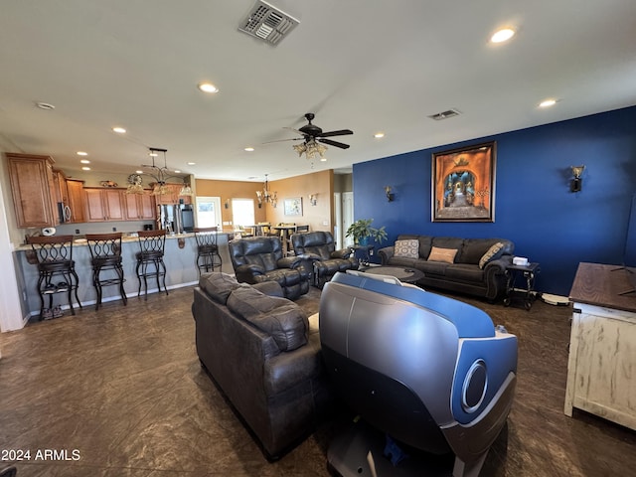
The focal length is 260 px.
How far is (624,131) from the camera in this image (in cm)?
335

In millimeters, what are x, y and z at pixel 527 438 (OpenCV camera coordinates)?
(1333, 1276, 1628)

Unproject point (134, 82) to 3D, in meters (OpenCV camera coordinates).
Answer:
(-1.69, -1.43, 2.36)

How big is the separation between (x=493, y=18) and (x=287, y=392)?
2.66m

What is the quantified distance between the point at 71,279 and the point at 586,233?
7.94 m

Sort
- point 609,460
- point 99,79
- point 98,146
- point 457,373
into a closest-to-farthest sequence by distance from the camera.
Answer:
1. point 457,373
2. point 609,460
3. point 99,79
4. point 98,146

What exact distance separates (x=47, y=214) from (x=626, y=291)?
278 inches

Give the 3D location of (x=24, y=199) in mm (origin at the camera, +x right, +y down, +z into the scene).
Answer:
(-4577, -612, 3982)

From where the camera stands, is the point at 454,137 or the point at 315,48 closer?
the point at 315,48

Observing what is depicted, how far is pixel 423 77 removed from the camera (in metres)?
2.38

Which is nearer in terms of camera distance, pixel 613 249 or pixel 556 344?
pixel 556 344

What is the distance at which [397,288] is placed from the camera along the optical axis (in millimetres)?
1019

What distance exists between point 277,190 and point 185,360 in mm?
7682

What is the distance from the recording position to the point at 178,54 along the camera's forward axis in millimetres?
1961

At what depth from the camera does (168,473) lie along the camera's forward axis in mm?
1463

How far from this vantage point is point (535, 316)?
3379 mm

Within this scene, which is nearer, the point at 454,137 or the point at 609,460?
the point at 609,460

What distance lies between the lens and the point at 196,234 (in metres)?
5.46

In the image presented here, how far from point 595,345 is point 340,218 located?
23.7 feet

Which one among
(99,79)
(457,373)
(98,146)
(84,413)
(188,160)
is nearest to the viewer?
(457,373)

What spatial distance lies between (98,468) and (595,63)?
4.76 metres

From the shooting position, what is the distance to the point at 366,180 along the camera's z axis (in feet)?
21.8

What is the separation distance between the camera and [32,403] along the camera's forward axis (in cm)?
205
